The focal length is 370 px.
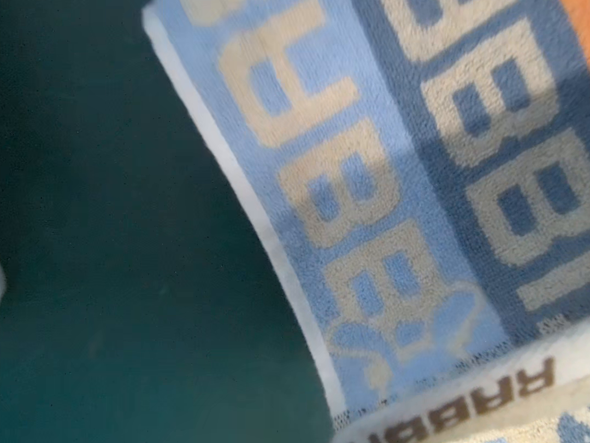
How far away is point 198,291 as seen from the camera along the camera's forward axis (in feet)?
0.54

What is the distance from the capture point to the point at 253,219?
151 mm

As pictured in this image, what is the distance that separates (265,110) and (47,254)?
121 millimetres

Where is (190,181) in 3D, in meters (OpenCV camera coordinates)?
(-0.042, -0.016, 0.162)

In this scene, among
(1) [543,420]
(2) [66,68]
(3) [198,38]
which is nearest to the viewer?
(1) [543,420]

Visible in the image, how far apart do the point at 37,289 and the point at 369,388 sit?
0.516 feet

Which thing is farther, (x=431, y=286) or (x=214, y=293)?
(x=214, y=293)

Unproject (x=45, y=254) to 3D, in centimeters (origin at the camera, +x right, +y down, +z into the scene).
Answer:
(-11.2, 1.4, 18.5)

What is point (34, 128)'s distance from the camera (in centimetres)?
18.0

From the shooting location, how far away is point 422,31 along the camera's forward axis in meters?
0.12

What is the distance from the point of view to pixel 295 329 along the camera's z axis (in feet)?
0.51

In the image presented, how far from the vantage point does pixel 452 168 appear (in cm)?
12.3

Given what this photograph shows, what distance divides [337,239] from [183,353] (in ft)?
0.28

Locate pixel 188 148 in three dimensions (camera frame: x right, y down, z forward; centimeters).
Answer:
(-4.3, -2.8, 16.1)

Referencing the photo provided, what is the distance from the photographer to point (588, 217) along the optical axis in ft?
0.36

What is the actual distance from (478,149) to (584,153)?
3.4 cm

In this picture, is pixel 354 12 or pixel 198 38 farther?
pixel 198 38

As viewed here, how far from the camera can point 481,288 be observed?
12.2 cm

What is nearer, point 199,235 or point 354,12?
point 354,12

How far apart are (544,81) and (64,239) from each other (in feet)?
0.67

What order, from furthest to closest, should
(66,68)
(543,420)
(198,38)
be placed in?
(66,68) → (198,38) → (543,420)

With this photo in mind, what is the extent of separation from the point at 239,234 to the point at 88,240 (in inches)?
2.80

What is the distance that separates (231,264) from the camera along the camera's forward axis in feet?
0.53
